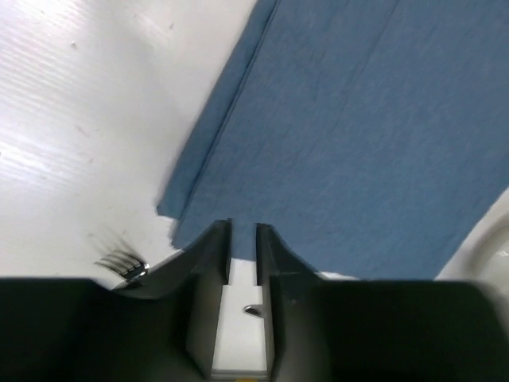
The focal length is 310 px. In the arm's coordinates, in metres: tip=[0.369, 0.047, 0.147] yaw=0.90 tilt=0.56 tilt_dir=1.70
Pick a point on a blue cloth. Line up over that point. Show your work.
Blue cloth: pixel (361, 141)
Going straight down, the gripper lands at: (183, 143)
Error right in the picture ≈ 0.183 m
Error up in the picture ≈ -0.020 m
Picture right, in the arm's axes = (cos(yaw), sin(yaw)) = (cos(0.90), sin(0.90)) = (0.622, 0.783)
Picture up, in the arm's axes = (-sin(yaw), cos(yaw)) = (-0.783, 0.622)
Move = error right × picture right + error up × picture up = 0.183 × (0.622, 0.783) + (-0.020) × (-0.783, 0.622) = (0.129, 0.131) m
Goal = tip + move = (0.369, 0.047) + (0.129, 0.131) = (0.498, 0.178) m
Distance to move = √(0.129² + 0.131²) = 0.184 m
Lined up before moving (within 0.02 m)? 0.184 ≥ 0.02, so no
